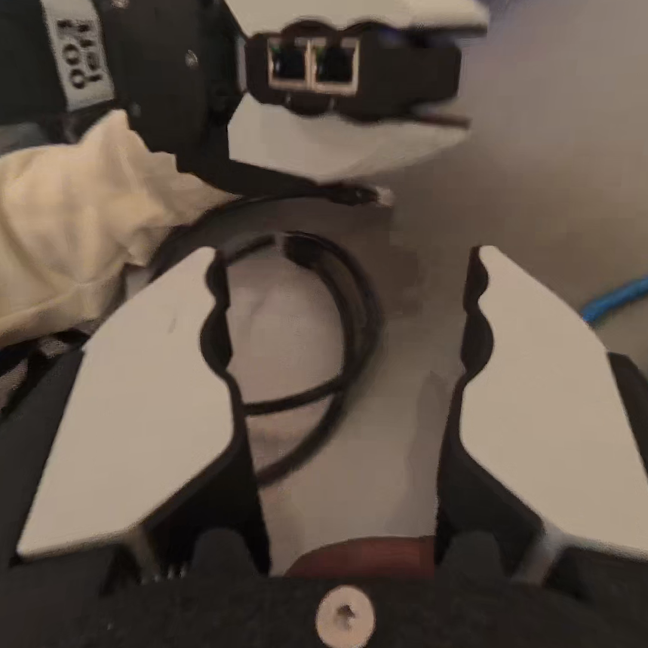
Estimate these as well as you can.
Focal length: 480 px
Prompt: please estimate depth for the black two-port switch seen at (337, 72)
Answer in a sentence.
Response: The depth of the black two-port switch seen at (337, 72) is 13.4 cm.

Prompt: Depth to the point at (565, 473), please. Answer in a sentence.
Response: In this image, the depth of the point at (565, 473) is roughly 6.8 cm.

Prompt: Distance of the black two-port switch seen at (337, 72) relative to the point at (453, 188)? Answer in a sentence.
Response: The distance from the point at (453, 188) to the black two-port switch seen at (337, 72) is 15.8 cm.

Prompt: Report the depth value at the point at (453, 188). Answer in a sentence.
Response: The range from the camera to the point at (453, 188) is 27.4 cm.

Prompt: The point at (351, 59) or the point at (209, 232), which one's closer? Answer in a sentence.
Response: Of the point at (209, 232) and the point at (351, 59), nearest the camera position is the point at (351, 59).

